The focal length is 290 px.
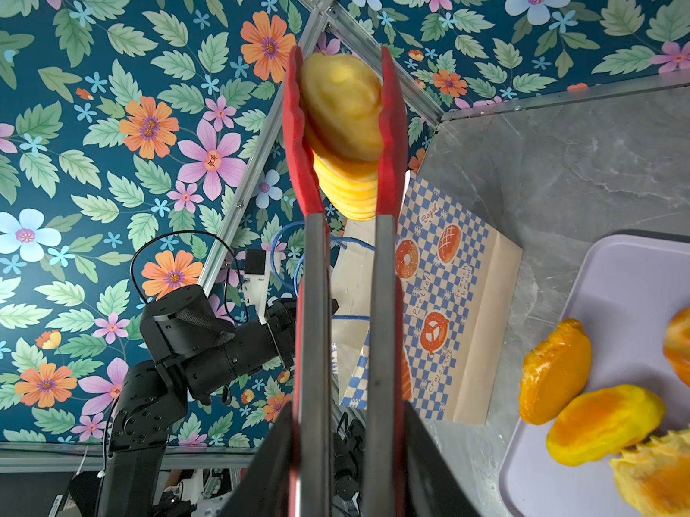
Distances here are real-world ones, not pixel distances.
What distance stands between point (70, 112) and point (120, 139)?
0.07m

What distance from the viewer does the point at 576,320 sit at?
1.173 ft

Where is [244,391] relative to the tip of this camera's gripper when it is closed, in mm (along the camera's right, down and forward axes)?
(-263, 281, 680)

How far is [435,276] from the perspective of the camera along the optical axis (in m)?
0.39

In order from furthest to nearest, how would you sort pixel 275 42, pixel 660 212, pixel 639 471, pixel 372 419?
pixel 275 42 → pixel 660 212 → pixel 639 471 → pixel 372 419

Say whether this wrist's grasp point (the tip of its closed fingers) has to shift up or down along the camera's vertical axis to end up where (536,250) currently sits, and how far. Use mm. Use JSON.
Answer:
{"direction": "up", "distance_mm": 61}

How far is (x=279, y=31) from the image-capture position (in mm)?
600

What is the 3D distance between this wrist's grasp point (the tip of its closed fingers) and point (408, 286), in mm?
283

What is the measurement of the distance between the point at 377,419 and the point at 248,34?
0.72 metres

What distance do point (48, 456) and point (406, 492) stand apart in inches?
34.04

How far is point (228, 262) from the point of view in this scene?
679 mm

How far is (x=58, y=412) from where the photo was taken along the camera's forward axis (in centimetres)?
59.8

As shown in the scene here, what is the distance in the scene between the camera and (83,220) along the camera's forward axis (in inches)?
21.19

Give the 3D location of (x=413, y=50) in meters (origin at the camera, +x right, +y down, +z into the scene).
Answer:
(0.150, -0.429, 0.624)

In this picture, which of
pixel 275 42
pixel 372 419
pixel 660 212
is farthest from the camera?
pixel 275 42

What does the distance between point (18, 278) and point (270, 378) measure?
21.54 inches

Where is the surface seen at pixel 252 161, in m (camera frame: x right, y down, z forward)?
(-0.192, -0.192, 0.604)

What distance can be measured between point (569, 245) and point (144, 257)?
2.529 ft

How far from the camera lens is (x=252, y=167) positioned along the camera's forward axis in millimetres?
616

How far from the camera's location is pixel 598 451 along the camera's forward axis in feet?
1.04

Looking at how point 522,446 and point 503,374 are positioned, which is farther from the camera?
point 503,374

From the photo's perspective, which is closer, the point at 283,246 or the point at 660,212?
the point at 660,212

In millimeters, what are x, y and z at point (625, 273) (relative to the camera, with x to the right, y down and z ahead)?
(364, 19, 375)

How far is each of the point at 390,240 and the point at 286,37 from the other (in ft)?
2.30

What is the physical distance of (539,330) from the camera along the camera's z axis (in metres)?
0.44

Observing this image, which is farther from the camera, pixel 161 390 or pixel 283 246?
pixel 283 246

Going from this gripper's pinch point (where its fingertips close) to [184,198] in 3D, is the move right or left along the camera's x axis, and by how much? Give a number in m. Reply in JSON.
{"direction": "left", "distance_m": 0.334}
